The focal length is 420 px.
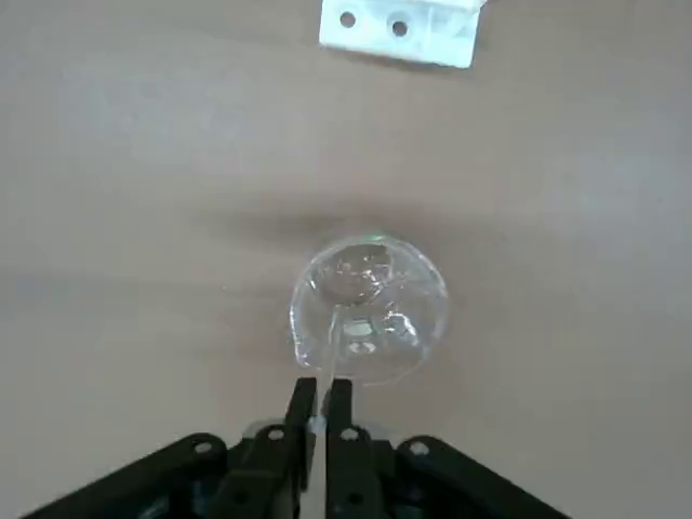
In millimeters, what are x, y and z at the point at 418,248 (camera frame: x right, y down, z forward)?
(51, -13, 303)

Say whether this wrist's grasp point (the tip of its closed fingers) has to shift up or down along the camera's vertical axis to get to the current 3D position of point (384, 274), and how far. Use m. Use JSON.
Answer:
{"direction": "up", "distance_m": 0.045}

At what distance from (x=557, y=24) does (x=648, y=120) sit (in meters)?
0.097

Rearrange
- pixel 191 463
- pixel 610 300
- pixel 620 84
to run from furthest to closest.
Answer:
pixel 610 300 > pixel 620 84 > pixel 191 463

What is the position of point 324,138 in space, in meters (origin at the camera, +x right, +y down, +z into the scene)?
(-0.015, -0.085, 0.281)

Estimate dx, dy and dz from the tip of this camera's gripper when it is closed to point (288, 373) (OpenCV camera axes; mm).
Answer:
(-37, 31, 160)

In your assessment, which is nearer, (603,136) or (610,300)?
(603,136)

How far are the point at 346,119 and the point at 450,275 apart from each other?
13.3 cm

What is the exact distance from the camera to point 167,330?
299 millimetres

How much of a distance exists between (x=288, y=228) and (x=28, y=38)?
0.192 metres

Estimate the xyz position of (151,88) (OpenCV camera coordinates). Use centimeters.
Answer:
(-12.4, -11.3, 26.4)

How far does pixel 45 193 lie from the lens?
27.2 cm

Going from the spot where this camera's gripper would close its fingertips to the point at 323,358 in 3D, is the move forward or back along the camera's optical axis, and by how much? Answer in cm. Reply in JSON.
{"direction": "forward", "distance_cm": 6.3}

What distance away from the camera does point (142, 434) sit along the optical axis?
0.315m

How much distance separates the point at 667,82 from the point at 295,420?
34.6 centimetres

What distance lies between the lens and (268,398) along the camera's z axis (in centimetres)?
31.8

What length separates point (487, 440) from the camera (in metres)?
0.345

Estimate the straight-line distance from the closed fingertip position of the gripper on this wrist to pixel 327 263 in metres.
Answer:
0.144

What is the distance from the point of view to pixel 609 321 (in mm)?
333

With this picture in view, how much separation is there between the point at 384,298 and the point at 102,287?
195mm

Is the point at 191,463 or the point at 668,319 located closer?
the point at 191,463

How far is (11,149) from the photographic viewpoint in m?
0.264

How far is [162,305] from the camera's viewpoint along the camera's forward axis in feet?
0.968

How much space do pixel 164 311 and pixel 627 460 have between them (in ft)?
1.329

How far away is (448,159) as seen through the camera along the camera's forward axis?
11.50 inches

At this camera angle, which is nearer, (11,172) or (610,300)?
(11,172)

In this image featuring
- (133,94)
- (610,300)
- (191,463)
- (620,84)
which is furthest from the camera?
(610,300)
